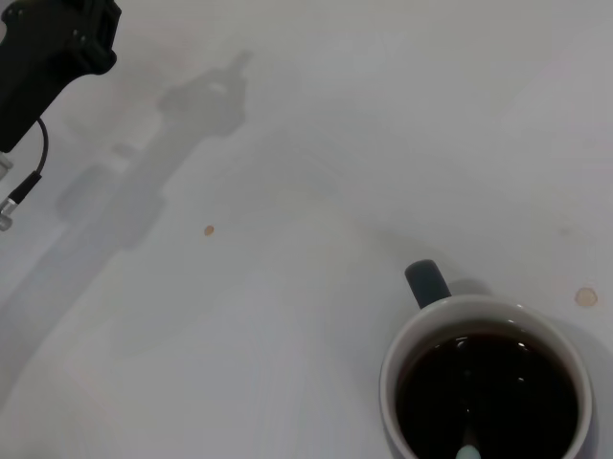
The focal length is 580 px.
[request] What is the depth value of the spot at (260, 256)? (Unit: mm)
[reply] About 388 millimetres
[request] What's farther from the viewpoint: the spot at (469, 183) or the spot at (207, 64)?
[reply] The spot at (207, 64)
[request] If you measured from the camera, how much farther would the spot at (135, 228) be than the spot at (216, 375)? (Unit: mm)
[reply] About 82 millimetres
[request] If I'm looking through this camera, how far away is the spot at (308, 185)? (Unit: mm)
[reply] About 406 millimetres
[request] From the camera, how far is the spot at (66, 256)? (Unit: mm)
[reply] About 443 millimetres
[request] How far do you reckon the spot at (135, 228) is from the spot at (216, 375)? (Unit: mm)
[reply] About 143 millimetres
